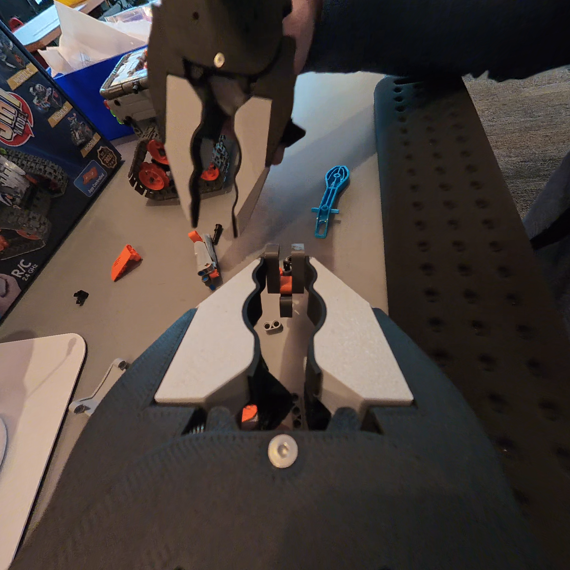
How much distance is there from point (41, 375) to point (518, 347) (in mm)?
390

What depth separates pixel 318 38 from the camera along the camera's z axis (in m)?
0.202

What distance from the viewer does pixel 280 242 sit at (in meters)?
0.249

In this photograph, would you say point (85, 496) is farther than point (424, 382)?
No

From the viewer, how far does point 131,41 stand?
34.4 cm

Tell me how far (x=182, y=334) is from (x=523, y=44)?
1.180 ft

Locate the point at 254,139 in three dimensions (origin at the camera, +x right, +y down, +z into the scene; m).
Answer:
(-0.021, -0.104, 0.170)

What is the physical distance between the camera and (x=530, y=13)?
0.639 feet

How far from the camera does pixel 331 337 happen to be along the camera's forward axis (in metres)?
0.080

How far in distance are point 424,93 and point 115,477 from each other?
40.1 centimetres

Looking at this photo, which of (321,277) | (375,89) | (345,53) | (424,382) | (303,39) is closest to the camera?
(424,382)

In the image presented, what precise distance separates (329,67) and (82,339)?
36.1cm

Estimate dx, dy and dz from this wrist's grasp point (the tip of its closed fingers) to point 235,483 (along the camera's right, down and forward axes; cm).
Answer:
(-0.9, 5.3, -10.7)

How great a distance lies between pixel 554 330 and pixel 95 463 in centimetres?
22.2

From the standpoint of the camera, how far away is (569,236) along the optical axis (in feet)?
0.555

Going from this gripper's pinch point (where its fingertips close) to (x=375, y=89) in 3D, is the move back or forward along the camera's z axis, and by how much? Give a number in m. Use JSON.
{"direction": "forward", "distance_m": 0.160}

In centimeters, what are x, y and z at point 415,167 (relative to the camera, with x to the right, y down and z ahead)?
(12.5, -11.2, 22.9)

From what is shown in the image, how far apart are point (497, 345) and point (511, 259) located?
0.067 metres

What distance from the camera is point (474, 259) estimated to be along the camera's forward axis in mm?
175

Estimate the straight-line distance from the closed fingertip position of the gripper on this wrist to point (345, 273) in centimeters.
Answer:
8.4

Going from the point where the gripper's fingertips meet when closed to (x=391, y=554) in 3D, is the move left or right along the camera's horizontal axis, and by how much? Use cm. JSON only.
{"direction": "right", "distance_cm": 1.6}

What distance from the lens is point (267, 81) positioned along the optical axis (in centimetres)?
15.5

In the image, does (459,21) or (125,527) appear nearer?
(125,527)

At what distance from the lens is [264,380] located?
180 millimetres

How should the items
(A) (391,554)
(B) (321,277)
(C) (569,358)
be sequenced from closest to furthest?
(A) (391,554)
(B) (321,277)
(C) (569,358)

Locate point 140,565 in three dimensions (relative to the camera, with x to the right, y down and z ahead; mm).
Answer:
(-22, 43, 36)

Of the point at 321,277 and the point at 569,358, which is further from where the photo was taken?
the point at 569,358
